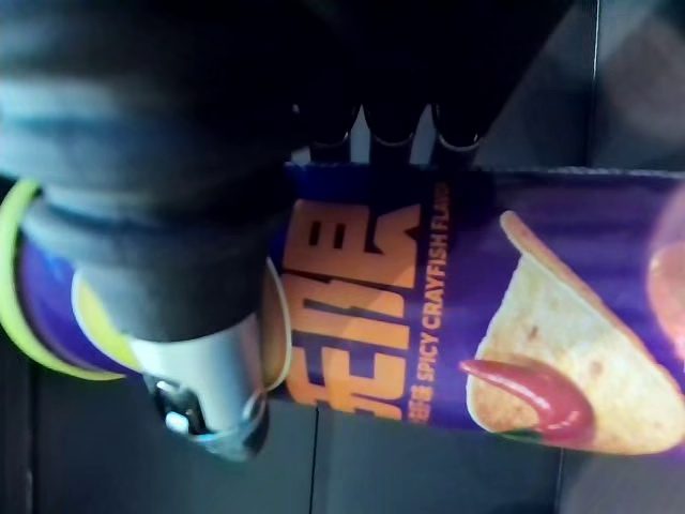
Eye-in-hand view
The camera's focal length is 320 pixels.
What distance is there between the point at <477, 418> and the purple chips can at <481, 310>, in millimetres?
Estimated: 28 millimetres.
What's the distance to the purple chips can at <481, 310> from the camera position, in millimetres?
Approximately 76 millimetres.
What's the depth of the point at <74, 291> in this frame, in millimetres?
Approximately 89 millimetres.
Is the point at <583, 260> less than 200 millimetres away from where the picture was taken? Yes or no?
Yes
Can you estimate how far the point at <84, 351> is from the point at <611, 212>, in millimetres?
It comes to 144 millimetres.
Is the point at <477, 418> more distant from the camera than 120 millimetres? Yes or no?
No
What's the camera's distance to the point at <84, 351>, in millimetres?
The camera is 96 millimetres from the point at <84, 351>.
